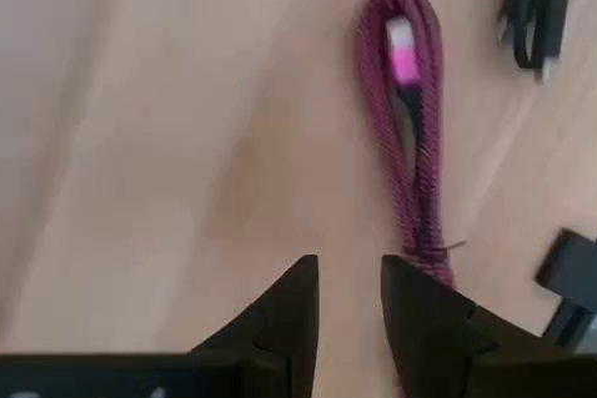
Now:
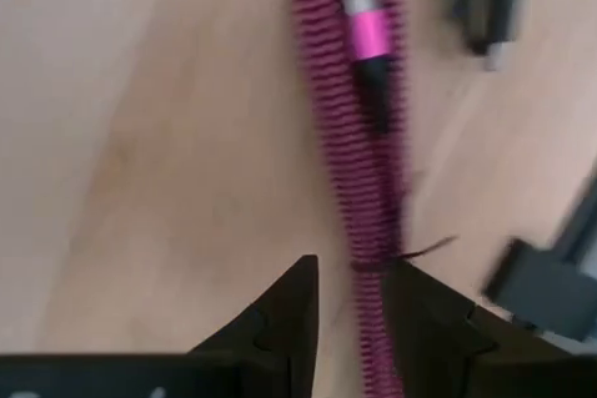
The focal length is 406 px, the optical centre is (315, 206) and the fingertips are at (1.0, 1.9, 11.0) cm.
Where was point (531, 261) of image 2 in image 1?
[578, 251]
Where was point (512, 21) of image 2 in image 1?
[557, 42]
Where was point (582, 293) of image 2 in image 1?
out of view
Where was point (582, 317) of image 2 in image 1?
out of view
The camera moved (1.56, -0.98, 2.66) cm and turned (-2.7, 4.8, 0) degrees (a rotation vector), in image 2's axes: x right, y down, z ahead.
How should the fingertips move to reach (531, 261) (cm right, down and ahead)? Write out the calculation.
In image 1: (578, 251)
Lens distortion: small
Without the rotation = (578, 251) rotated by (2.7, -4.8, 0) degrees = (531, 230)
Parallax in y = 230 - 261 = -31 px
Pixels from centre = 230 - 206 = 24 px
Depth = (focal length × move down - pixels from centre × move ahead) / parallax = (406 × (-0.98) - 24 × 2.66) / (-31) = (-397.88 - 63.84) / (-31) = -461.72 / (-31) = 14.9 cm
Right of the camera = (x - centre x) × depth / focal length = (531 - 315) × 14.9 / 406 = 7.9 cm
Down from the camera = (y - centre y) × depth / focal length = (261 - 206) × 14.9 / 406 = 2.0 cm
Offset = (right, down, depth) - fingertips = (7.9, 2.0, 14.9) - (1.0, 1.9, 11.0) = (6.9, 0.1, 3.9) cm
Between the fingers? no
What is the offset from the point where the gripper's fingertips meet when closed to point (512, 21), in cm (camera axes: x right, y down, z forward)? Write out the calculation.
In image 1: (557, 42)
Lens distortion: small
Without the rotation = (557, 42) rotated by (2.7, -4.8, 0) degrees = (517, 27)
Parallax in y = 27 - 21 = 6 px, too small to triangulate
Depth ≈ 11.4 cm
Right of the camera = (x - centre x) × depth / focal length = (512 - 315) × 11.4 / 406 = 5.5 cm
Down from the camera = (y - centre y) × depth / focal length = (21 - 206) × 11.4 / 406 = -5.2 cm
Offset = (right, down, depth) - fingertips = (5.5, -5.2, 11.4) - (1.0, 1.9, 11.0) = (4.5, -7.1, 0.4) cm
Between the fingers? no
